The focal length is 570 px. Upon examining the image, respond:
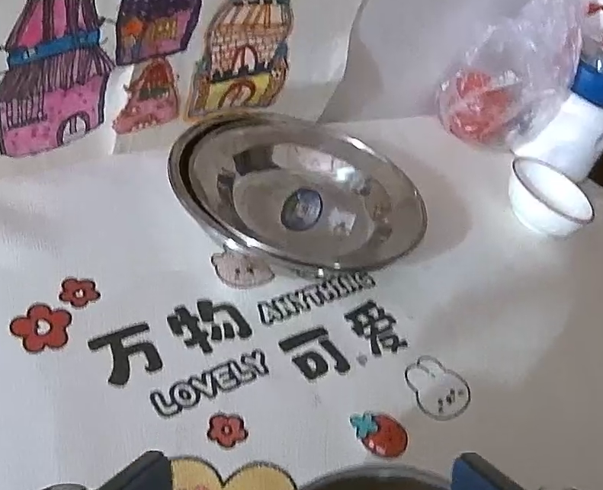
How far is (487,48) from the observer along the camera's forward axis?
1.694 feet

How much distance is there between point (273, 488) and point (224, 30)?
29.5cm

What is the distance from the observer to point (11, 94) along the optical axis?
0.304m

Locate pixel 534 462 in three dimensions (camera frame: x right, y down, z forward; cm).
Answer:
(13.4, 12.2, 29.1)

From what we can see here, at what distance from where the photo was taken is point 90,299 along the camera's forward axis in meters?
0.285

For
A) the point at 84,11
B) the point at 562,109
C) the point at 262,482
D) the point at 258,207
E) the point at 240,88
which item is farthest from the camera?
the point at 562,109

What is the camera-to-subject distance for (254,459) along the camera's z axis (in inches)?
9.68

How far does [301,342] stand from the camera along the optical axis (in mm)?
308

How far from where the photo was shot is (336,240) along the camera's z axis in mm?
364

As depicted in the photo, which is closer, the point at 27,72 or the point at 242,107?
the point at 27,72

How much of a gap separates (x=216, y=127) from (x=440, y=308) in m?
0.195

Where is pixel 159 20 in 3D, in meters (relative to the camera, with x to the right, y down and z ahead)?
(-0.089, -0.145, 0.336)

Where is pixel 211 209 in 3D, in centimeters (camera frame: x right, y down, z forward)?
(-5.1, -2.0, 32.1)

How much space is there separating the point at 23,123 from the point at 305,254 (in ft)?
0.641

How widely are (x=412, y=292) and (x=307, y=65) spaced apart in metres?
0.201

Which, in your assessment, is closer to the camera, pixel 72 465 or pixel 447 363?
pixel 72 465

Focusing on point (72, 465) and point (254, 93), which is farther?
point (254, 93)

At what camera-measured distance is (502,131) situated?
54.0cm

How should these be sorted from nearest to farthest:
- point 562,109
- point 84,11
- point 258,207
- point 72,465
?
1. point 72,465
2. point 84,11
3. point 258,207
4. point 562,109

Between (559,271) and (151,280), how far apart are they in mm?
328

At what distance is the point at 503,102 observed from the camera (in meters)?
0.511

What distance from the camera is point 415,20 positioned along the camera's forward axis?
0.485 meters

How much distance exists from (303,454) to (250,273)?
0.118 metres
